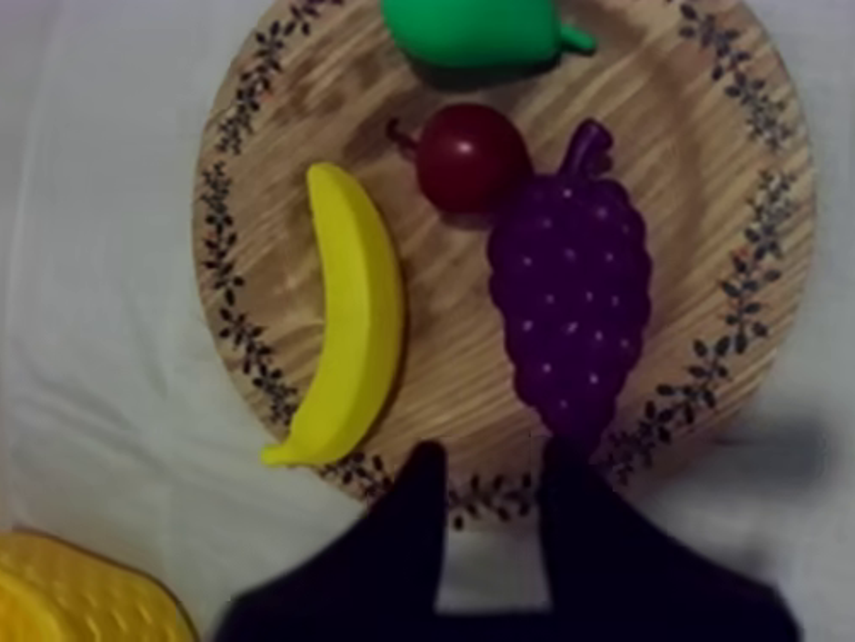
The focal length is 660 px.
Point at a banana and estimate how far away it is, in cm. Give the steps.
Location: (342, 403)
Edges: (323, 463), (366, 192)
Apparent size = √((366 - 323)² + (463 - 192)²) = 274 px
Actual size ≈ 13.3 cm
Depth = focal length · actual size / apparent size = 660 · 13.3 / 274 = 32.0 cm
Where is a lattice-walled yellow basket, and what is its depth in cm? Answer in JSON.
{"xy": [16, 588], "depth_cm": 29.3}
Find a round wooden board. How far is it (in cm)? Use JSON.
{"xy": [685, 87], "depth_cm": 27.6}
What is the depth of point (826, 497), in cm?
26.8
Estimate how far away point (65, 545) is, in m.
0.432
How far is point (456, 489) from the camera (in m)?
0.315
